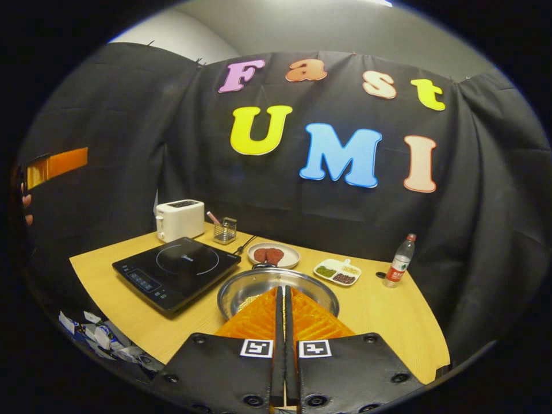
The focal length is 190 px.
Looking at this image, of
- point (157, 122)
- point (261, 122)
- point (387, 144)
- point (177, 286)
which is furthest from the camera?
point (157, 122)

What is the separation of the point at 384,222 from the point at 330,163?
39.2 centimetres

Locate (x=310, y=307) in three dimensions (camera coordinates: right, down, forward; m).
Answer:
(0.022, 0.077, 0.107)

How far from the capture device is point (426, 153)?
0.63 m

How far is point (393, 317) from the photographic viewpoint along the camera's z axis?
1.134ft

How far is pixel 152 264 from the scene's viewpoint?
39.3 centimetres

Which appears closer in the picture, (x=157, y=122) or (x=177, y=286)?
(x=177, y=286)

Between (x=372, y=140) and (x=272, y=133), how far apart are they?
0.48 meters

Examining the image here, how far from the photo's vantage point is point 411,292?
447 millimetres

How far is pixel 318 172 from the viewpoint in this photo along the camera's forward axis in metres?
0.81

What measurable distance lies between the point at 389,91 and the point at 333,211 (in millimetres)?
815

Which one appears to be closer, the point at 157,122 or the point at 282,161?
the point at 282,161

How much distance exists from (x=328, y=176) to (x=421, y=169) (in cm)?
46.4

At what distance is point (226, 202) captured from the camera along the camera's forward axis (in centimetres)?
96.5

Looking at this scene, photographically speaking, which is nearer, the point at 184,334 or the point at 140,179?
the point at 184,334

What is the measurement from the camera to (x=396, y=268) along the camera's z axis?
49.1 cm

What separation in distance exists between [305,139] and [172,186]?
87.0 cm

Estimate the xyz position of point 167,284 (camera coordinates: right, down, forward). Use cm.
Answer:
(-25.2, 19.8, 33.8)

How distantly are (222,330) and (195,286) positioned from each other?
0.35m

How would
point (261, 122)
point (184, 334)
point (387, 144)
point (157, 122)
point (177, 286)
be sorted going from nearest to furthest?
point (184, 334) < point (177, 286) < point (387, 144) < point (261, 122) < point (157, 122)

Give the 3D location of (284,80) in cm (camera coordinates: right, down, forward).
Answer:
(3.8, -82.3, 82.3)

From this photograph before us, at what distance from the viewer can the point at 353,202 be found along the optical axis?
773 millimetres

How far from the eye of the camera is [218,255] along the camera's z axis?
21.47 inches
